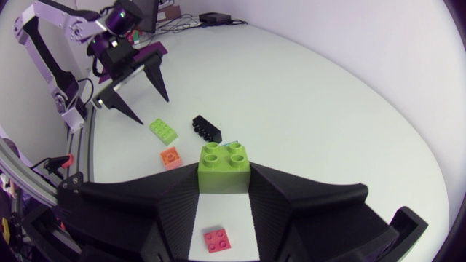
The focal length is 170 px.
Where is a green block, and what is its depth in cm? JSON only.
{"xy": [223, 169], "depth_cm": 9.0}
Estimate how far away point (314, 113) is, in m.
0.359
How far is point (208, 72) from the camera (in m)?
0.502
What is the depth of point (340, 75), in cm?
47.7
